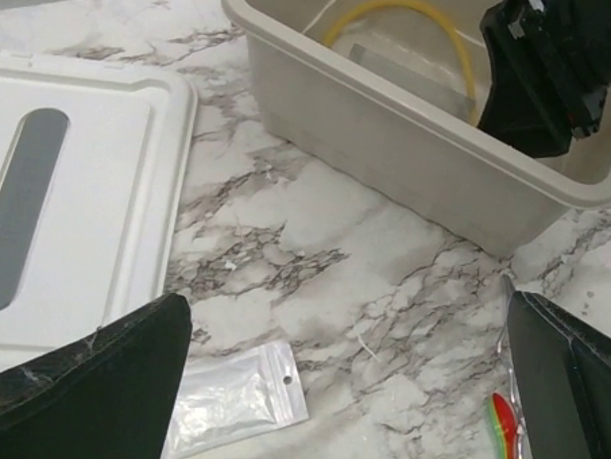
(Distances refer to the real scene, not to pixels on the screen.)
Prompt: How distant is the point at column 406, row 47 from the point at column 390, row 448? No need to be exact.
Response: Looks like 37 cm.

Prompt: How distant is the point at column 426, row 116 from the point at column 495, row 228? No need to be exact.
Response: Looks like 12 cm.

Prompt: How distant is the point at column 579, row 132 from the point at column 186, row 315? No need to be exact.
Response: Looks like 29 cm.

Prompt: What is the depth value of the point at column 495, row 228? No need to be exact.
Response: 43 cm, roughly.

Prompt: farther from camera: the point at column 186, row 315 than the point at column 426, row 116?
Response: nope

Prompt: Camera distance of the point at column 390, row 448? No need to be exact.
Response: Depth: 40 cm.

